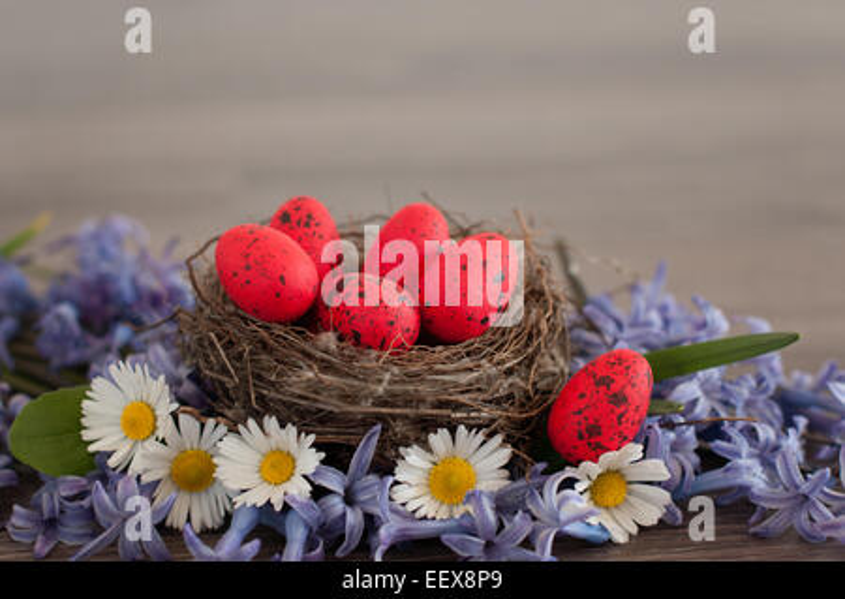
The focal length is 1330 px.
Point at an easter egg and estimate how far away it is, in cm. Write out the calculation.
Location: (601, 406)
Edge pixels: (560, 453), (643, 357)
Apparent span = √((643 - 560)² + (453 - 357)²) = 127 px
True span ≈ 3.1 cm
Depth = focal length · true span / apparent span = 1330 · 3.1 / 127 = 32.5 cm
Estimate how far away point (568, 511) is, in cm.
31.4
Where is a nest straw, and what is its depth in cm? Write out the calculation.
Location: (382, 380)
Edge pixels: (186, 357), (566, 372)
Apparent span = √((566 - 186)² + (372 - 357)²) = 380 px
True span ≈ 9.4 cm
Depth = focal length · true span / apparent span = 1330 · 9.4 / 380 = 32.9 cm
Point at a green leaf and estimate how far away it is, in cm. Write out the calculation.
Location: (714, 353)
Edge pixels: (652, 367), (797, 337)
Apparent span = √((797 - 652)² + (367 - 337)²) = 148 px
True span ≈ 3.9 cm
Depth = focal length · true span / apparent span = 1330 · 3.9 / 148 = 35.0 cm
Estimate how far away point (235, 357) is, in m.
0.34
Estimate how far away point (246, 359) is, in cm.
32.9
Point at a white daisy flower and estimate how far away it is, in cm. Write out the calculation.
Location: (449, 472)
Edge pixels: (393, 496), (509, 447)
Apparent span = √((509 - 393)² + (496 - 447)²) = 126 px
True span ≈ 3.1 cm
Depth = focal length · true span / apparent span = 1330 · 3.1 / 126 = 32.7 cm
